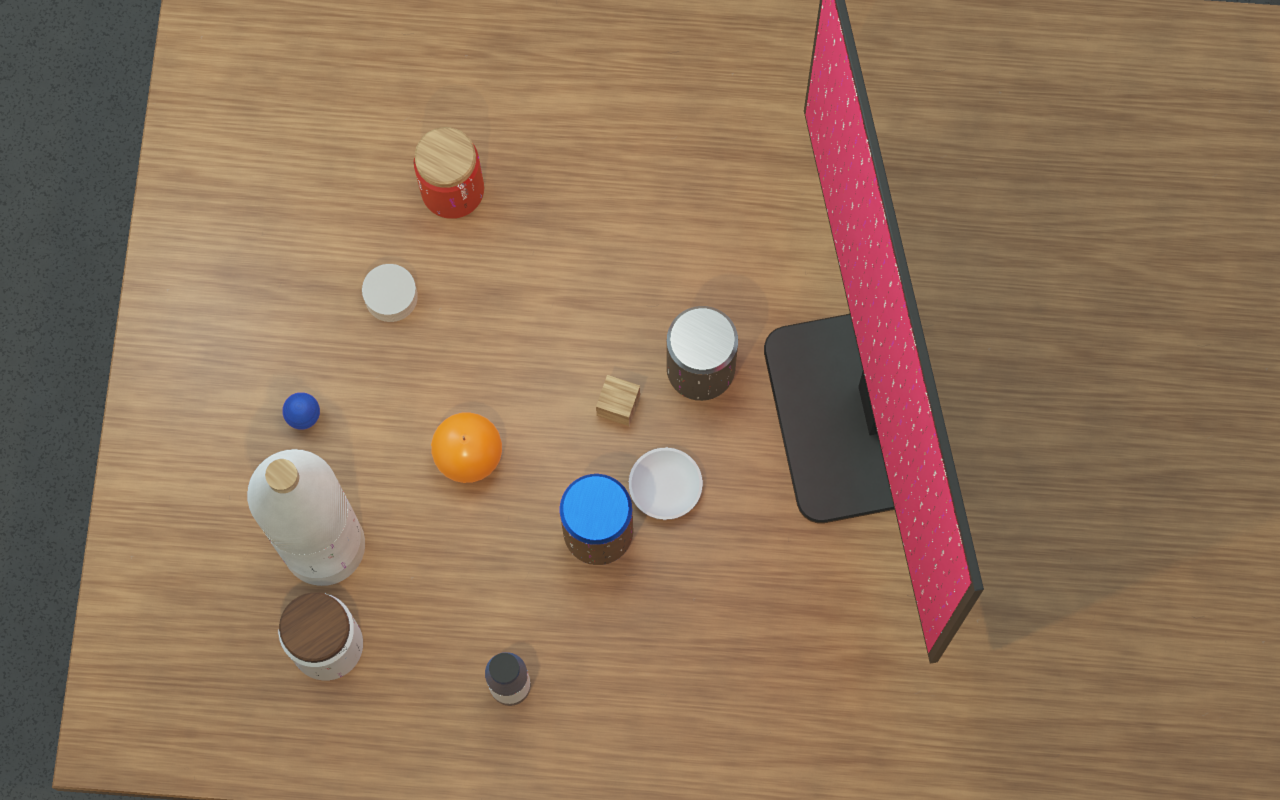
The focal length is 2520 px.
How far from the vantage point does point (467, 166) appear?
8.729 ft

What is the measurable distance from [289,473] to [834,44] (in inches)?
25.43

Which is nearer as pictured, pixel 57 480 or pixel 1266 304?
pixel 1266 304

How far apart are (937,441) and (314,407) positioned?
780 millimetres

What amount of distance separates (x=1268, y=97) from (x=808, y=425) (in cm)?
63.9

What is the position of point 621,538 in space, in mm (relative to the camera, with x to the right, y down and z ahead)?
(-19, 141, 2574)

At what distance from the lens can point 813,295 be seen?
2733 mm

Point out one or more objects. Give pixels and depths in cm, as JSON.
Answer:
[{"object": "ball", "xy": [301, 410], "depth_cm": 266.2}, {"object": "jar", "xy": [448, 173], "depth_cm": 265.9}]

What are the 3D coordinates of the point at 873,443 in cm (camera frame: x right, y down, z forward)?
(24.8, 4.6, 267.8)

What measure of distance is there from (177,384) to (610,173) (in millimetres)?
523

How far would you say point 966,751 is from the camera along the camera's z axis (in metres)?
2.600

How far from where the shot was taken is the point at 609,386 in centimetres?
266.9

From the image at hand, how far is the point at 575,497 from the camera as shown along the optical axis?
100.87 inches

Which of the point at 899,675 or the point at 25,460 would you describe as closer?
the point at 899,675

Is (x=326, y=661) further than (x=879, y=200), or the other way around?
(x=326, y=661)

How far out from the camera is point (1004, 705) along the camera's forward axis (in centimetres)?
261.2

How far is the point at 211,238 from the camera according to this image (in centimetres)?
275.6

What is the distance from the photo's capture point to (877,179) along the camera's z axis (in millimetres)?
2233
